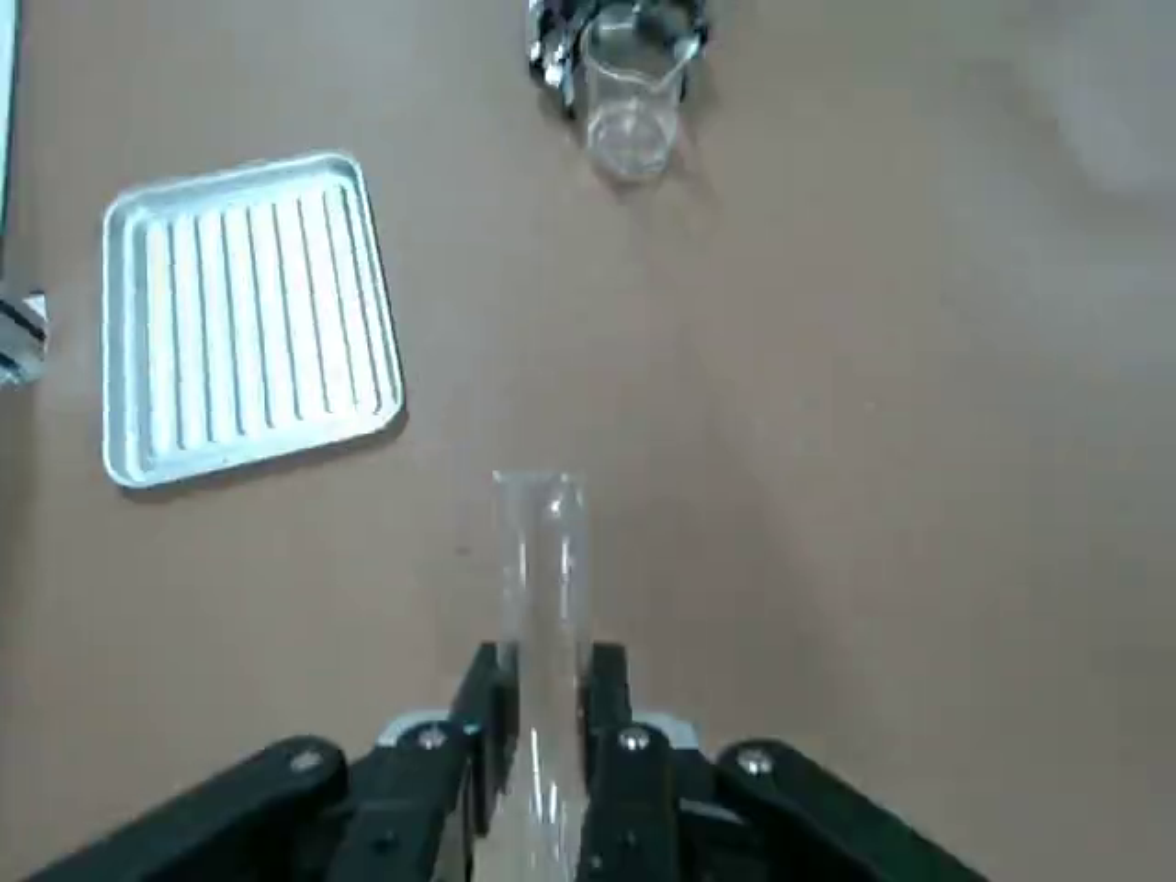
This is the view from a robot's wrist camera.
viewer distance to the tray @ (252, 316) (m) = 0.518
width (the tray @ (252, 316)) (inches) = 8.0
